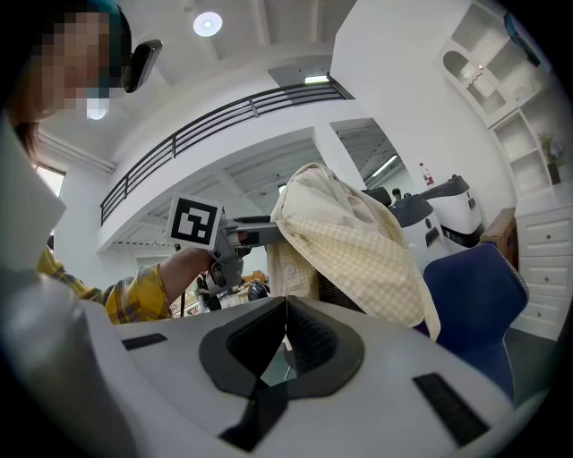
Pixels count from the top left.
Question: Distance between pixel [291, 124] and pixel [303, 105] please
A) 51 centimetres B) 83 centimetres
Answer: B)

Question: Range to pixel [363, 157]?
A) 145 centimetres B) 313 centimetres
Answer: B)

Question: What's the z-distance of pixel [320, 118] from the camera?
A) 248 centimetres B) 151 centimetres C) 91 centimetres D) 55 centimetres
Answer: B)

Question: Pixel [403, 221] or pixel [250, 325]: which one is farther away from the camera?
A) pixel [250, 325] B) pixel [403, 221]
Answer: B)

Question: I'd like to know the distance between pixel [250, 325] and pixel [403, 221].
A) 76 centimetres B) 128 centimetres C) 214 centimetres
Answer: A)

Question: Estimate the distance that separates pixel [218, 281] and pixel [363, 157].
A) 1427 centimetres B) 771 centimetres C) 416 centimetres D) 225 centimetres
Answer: C)

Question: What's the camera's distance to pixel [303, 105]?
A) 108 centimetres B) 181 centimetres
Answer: B)

